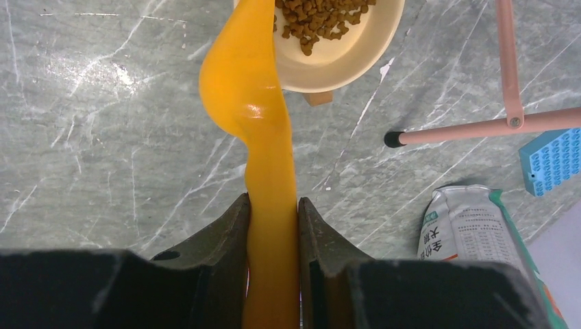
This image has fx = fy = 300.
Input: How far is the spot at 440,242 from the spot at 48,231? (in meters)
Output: Just about 0.478 meters.
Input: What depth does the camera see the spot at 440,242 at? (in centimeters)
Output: About 40.3 centimeters.
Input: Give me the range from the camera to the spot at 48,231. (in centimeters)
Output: 31.8 centimeters from the camera.
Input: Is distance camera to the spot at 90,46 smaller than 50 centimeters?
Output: Yes
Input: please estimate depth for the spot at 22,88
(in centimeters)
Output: Maybe 23.5 centimeters.
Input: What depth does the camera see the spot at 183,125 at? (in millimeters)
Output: 289 millimeters or so.
